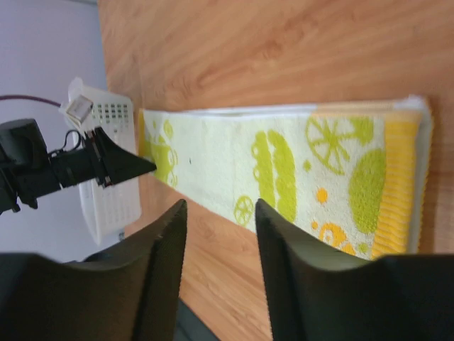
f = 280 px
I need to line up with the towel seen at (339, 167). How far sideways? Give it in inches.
right: 3.3 in
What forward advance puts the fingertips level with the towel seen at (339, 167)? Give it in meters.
0.048 m
